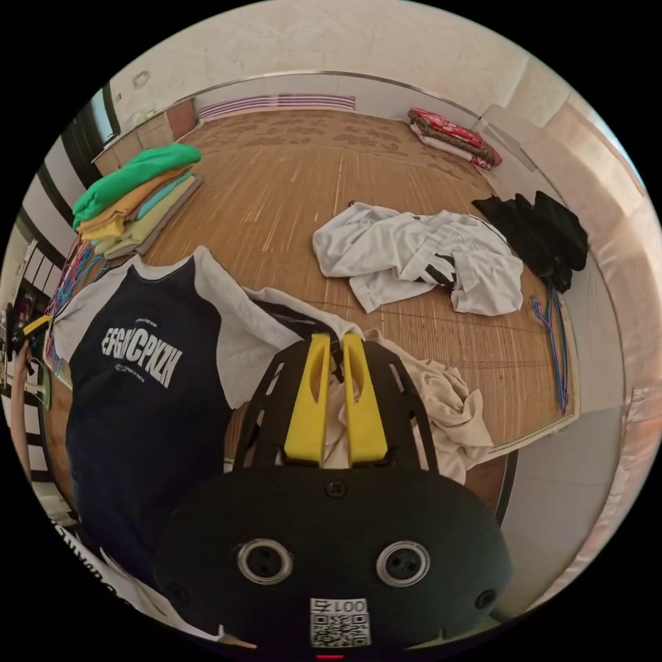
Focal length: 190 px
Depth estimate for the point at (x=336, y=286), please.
34 cm
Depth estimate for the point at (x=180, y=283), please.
29 cm
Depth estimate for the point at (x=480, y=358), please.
33 cm
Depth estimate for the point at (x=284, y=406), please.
7 cm
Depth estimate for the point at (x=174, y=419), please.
22 cm
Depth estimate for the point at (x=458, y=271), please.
31 cm
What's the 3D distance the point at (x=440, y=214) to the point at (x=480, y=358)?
36 cm
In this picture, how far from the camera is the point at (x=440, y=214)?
39 cm
